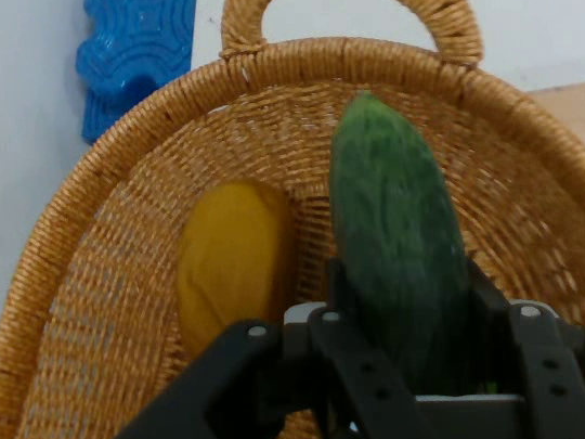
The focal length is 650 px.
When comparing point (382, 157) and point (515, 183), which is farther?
point (515, 183)

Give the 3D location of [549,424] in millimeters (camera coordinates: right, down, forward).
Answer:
(39, 31, 100)

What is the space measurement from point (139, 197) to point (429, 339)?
0.600 ft

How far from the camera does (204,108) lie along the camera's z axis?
292 mm

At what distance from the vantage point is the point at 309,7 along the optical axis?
374mm

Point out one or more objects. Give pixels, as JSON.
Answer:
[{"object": "yellow fruit", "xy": [232, 266]}]

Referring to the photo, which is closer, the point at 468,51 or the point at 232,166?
the point at 468,51

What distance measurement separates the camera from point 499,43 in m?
0.334

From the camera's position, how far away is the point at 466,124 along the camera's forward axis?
0.854 feet

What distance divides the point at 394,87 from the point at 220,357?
0.552ft

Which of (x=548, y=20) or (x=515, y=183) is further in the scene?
(x=548, y=20)

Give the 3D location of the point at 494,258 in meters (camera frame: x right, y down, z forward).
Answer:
(0.088, 0.017, 0.285)

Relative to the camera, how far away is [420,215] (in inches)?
6.42

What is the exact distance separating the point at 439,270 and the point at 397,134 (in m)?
0.039

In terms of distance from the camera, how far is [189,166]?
0.300 meters

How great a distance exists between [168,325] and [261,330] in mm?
166

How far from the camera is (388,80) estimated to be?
0.879ft

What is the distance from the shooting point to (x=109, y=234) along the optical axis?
30.0cm
